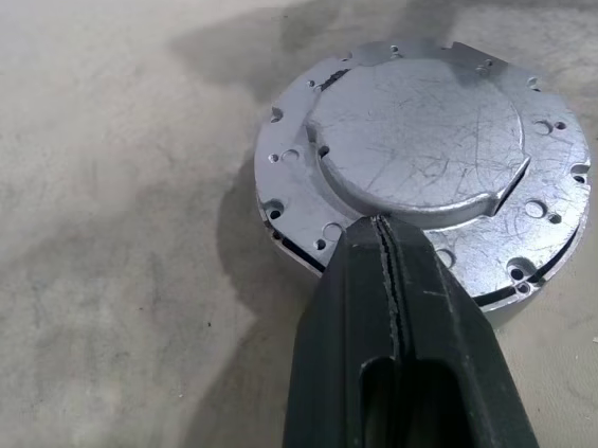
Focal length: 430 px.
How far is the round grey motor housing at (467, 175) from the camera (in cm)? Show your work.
Actual size ≈ 9.1 cm
Opposite edges: (262, 130), (587, 202)
Size in the image = sqrt((587 - 262)^2 + (202 - 130)^2) = 333 px
Depth = focal length * actual size / size in the image = 430 * 9.1 / 333 = 11.8 cm
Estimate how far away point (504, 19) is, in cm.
21.2
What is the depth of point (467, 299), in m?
0.069
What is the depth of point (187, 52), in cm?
21.0
